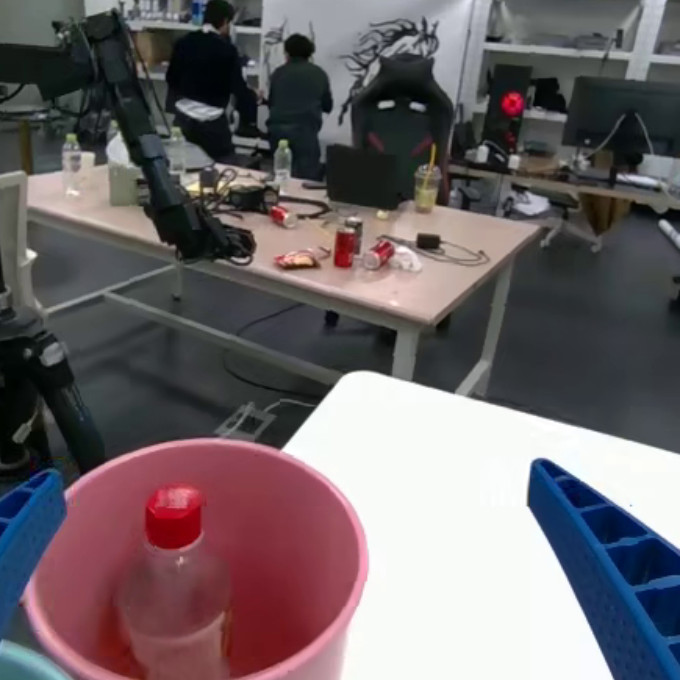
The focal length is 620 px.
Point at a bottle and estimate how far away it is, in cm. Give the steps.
Location: (175, 596)
Edges: (118, 584), (229, 584)
Apparent size = 229 - 118 = 111 px
Real size ≈ 6.3 cm
Distance from the camera = focal length × real size / apparent size = 620 × 6.3 / 111 = 35.2 cm
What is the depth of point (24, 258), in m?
1.831
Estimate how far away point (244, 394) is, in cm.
242.1
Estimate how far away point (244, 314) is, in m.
3.153
